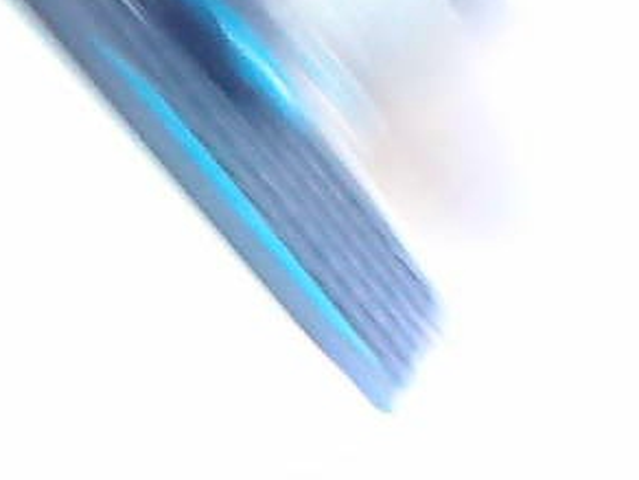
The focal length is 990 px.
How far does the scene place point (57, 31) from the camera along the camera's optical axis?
46.3cm

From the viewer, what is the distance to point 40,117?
1.385ft

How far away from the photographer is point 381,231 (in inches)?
22.67

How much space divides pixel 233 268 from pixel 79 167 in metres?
0.088

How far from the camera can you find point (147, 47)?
48.5 cm

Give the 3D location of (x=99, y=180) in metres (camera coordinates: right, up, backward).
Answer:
(-0.094, 0.025, -0.428)

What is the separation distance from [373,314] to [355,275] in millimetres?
24

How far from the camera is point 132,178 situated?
17.68 inches

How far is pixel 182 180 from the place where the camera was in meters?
0.472

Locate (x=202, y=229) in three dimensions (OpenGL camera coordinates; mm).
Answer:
(-55, 5, -469)

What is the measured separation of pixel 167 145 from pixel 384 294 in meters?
0.143

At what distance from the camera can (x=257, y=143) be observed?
1.693ft

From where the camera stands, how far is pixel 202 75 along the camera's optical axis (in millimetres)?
506

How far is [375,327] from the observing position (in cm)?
50.6

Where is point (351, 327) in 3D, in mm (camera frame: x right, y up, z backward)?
(16, -43, -489)

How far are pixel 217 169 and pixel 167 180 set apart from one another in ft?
0.080

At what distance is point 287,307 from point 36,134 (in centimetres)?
14.3
